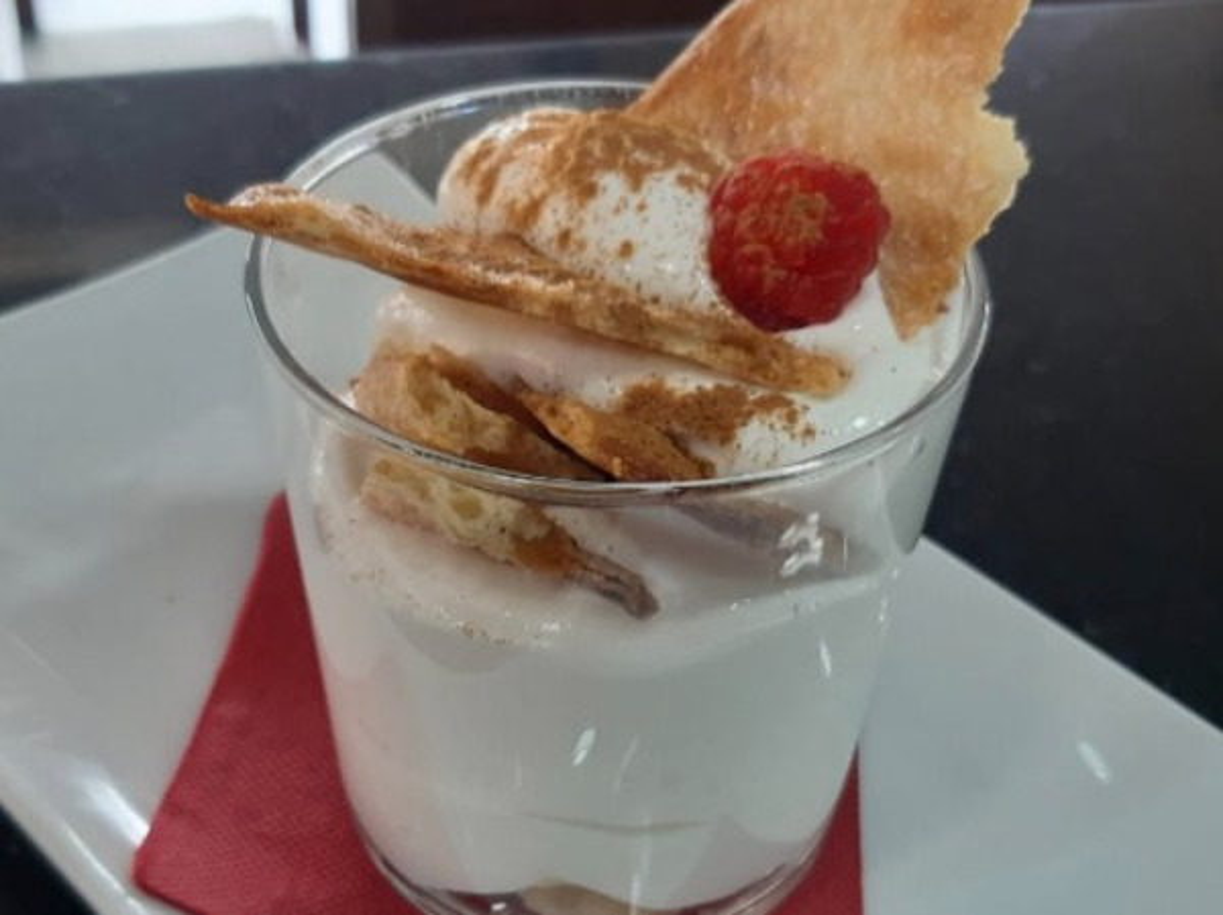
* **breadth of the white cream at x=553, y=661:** 3in
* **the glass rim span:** 3in
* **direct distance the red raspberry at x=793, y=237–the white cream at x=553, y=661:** 2in
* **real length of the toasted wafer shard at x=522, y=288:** 3in
